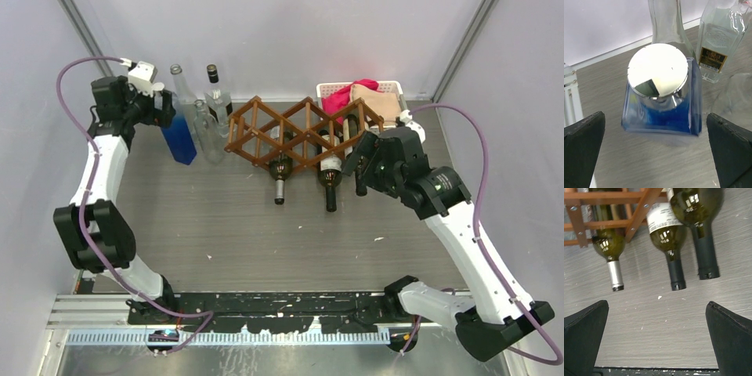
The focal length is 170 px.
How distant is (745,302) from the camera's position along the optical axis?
0.359 metres

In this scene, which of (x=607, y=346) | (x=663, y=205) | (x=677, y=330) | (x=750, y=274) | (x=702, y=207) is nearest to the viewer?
(x=702, y=207)

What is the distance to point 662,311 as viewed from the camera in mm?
445

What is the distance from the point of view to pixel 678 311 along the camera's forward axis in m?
0.425

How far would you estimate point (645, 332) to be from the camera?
470mm

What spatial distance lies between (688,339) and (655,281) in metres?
0.169

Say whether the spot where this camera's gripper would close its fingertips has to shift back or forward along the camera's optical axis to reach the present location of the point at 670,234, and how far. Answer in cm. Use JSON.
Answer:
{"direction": "forward", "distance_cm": 15.5}

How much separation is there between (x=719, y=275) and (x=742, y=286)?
0.527 ft

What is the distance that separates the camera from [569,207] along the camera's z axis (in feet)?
0.772

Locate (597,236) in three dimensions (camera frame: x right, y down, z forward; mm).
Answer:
(-133, -100, 373)

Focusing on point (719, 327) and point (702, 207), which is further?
point (702, 207)

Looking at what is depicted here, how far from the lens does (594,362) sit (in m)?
0.122

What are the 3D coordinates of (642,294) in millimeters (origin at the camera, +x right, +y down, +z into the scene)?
(-41, 34, 464)

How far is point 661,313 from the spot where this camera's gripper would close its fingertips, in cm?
30.4

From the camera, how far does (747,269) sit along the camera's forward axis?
35.3cm

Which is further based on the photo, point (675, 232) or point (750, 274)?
point (750, 274)

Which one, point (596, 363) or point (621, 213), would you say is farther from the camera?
point (596, 363)

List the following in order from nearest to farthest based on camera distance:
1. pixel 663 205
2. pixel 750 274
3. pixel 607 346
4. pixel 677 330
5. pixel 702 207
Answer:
pixel 702 207 → pixel 663 205 → pixel 750 274 → pixel 677 330 → pixel 607 346

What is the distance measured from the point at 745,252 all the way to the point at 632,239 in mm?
282

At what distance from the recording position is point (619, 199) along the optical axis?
0.243m

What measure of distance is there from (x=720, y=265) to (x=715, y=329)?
0.913 ft

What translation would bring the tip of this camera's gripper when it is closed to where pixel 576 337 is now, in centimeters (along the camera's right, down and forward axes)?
(-4.3, 1.2, -5.4)

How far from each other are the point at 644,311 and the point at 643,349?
0.114 meters

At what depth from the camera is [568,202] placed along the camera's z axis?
22.2cm

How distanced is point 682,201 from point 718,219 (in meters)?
0.181

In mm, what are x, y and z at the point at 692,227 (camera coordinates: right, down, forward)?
(47, -75, 232)

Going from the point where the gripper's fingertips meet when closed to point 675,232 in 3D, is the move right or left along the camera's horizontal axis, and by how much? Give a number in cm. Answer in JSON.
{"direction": "right", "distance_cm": 3.4}
